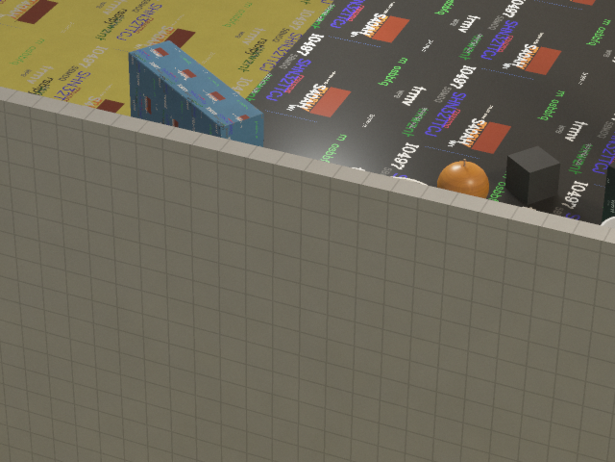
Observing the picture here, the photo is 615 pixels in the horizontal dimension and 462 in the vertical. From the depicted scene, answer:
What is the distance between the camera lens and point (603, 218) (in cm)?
250.2

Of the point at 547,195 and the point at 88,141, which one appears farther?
the point at 547,195

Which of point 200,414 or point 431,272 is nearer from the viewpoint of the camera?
point 431,272

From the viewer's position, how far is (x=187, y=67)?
229.2 cm

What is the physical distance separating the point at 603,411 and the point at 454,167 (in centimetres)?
91.5

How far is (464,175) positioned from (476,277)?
2.954 feet

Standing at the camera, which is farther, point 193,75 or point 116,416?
point 193,75

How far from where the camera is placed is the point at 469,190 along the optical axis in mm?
2509

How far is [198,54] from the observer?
4.81 meters

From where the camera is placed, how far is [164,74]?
2.28 metres

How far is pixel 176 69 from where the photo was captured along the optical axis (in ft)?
7.51

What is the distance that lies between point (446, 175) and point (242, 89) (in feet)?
7.18

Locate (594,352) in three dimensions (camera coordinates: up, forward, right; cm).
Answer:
(-9.6, 161.2, 22.7)

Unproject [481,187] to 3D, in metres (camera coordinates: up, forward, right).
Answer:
(0.054, 2.517, 0.215)

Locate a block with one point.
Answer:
(532, 175)

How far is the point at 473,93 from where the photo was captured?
279.7cm

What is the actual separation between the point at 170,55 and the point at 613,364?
86.6 centimetres

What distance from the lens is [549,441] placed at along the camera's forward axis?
1676 mm
